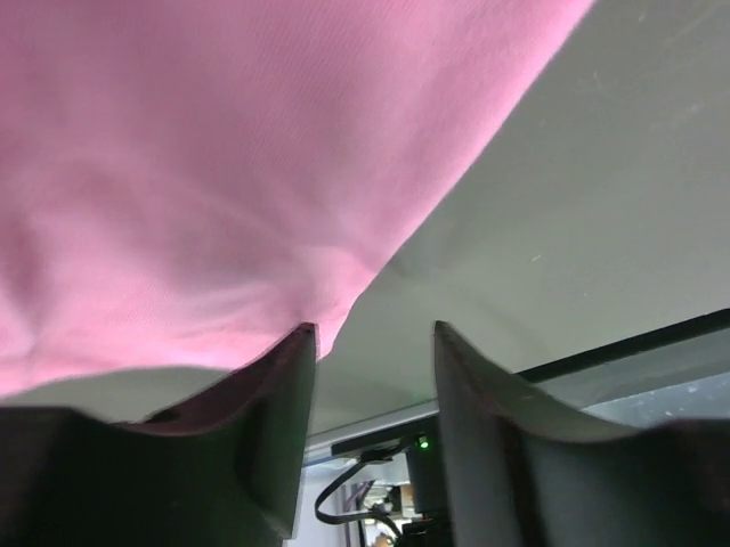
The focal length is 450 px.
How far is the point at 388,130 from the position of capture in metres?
0.086

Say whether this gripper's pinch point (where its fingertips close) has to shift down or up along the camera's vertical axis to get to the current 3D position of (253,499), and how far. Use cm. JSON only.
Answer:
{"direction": "down", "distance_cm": 1.9}

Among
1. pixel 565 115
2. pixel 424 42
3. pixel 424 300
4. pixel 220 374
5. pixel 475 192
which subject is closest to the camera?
pixel 424 42

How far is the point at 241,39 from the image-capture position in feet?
0.223

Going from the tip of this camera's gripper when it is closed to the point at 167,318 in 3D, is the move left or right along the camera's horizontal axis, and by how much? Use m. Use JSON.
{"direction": "left", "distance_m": 0.060}

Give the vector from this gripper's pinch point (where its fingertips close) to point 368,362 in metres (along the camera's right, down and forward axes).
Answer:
(-0.002, 0.028, 0.088)

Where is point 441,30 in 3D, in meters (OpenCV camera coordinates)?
(0.011, -0.039, 0.070)

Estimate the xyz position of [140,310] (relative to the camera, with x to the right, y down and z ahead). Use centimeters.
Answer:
(-6.3, 1.0, 12.1)

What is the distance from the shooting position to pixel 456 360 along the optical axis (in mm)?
105

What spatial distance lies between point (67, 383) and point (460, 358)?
0.190 meters

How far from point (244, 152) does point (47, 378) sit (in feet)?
0.358

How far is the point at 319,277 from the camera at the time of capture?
13.0cm

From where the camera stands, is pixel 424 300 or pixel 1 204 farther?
pixel 424 300

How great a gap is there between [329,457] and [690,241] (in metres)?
0.381

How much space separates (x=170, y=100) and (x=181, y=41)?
0.011 m

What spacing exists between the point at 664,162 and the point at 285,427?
121mm

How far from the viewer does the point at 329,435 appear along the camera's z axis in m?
0.388

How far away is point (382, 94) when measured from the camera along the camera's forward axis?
0.078 meters

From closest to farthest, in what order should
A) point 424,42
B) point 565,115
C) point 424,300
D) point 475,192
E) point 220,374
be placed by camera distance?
point 424,42 < point 565,115 < point 475,192 < point 424,300 < point 220,374

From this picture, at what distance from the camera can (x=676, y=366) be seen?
1.025 ft

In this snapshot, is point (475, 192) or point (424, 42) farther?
point (475, 192)

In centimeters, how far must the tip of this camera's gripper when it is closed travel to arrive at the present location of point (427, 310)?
4.4

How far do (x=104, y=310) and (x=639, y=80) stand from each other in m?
0.140

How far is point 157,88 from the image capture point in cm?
7.3

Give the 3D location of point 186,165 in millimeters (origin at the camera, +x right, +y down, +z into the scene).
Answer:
(-36, -21, 86)

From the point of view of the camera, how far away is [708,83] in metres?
0.099

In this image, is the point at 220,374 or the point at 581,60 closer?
the point at 581,60
